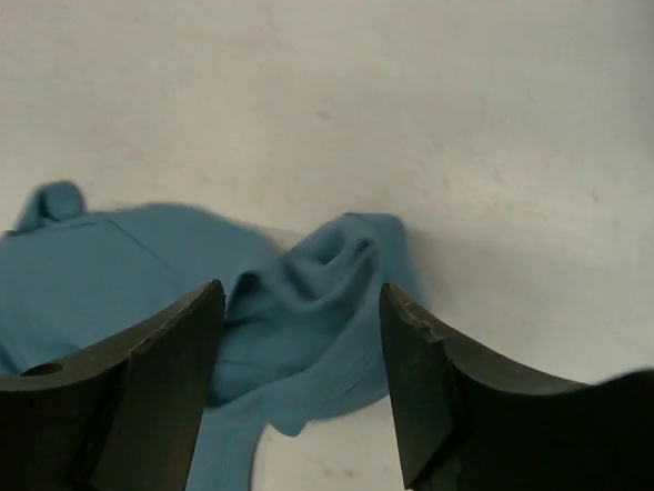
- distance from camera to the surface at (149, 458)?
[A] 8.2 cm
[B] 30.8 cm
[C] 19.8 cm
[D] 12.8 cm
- A
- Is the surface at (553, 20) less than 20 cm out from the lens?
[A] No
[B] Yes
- A
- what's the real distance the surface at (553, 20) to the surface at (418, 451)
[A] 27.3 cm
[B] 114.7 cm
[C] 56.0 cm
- A
